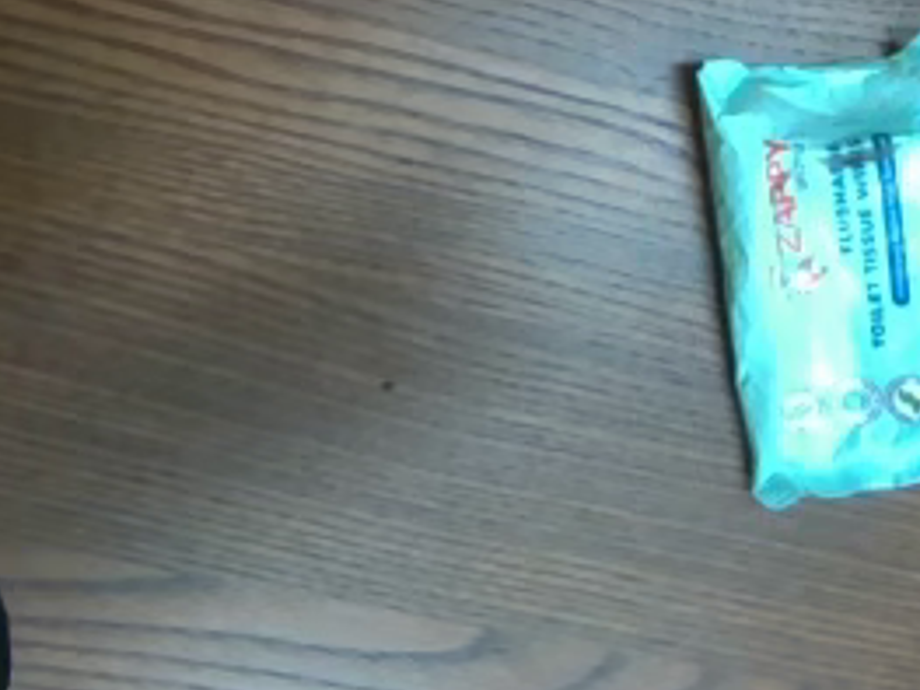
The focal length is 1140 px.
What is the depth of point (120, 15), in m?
0.308
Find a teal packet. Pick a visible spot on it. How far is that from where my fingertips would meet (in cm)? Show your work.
Where the fingertips would meet: at (520, 631), depth ≈ 9.5 cm
Teal packet: at (848, 141), depth ≈ 31.0 cm
Forward = object depth - fingertip depth = 31.0 - 9.5 = 21.5 cm
Right of the fingertips ≈ 8.7 cm
Down from the fingertips ≈ -5.7 cm
Distance = √(forward² + right² + down²) = √(21.5² + 8.7² + (-5.7)²) = 23.9 cm
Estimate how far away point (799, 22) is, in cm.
32.8
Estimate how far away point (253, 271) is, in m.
0.318
